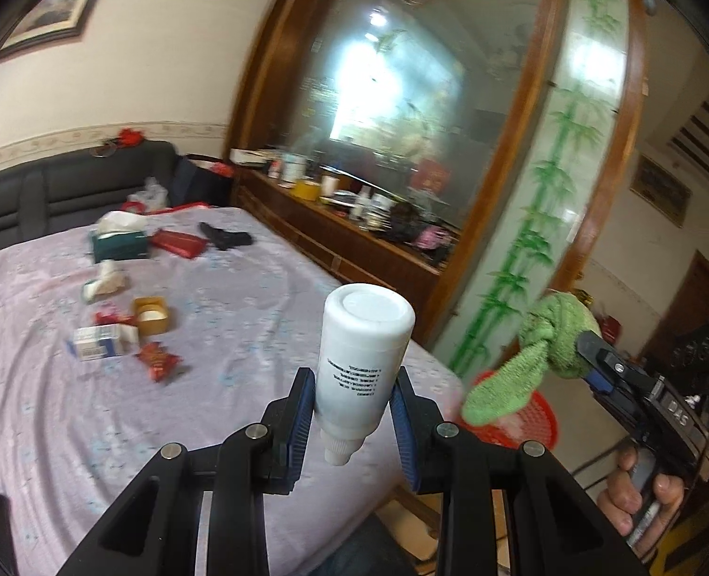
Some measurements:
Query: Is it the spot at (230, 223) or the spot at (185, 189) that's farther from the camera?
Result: the spot at (185, 189)
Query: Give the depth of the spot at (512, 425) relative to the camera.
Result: 47.6 centimeters
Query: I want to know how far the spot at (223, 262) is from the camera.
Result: 61.8 centimeters
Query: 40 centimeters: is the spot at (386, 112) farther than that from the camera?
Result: yep
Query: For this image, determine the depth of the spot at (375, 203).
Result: 91.8 centimeters
